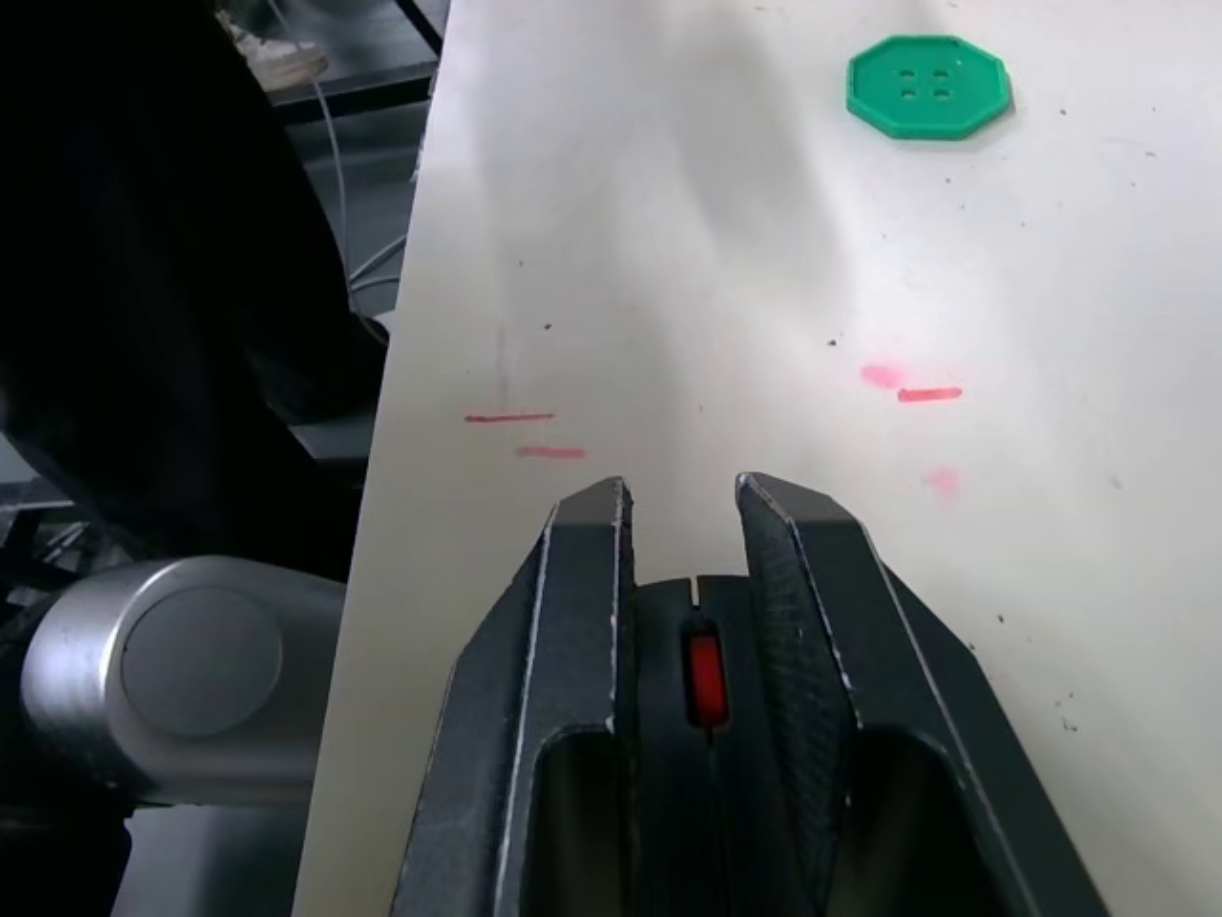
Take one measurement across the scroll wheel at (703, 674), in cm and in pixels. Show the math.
True size ≈ 1.2 cm
Edge pixels: (698, 628), (710, 729)
Apparent size = √((710 − 698)² + (729 − 628)²) = 102 px
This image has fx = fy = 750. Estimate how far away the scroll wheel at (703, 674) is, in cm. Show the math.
Depth = focal length × true size ÷ apparent size = 750 × 1.2 ÷ 102 = 8.8 cm
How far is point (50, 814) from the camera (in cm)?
26.1
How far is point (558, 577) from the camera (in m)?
0.070
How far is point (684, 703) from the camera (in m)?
0.091
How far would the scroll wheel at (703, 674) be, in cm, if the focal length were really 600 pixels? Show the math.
Depth = focal length × true size ÷ apparent size = 600 × 1.2 ÷ 102 = 7.1 cm
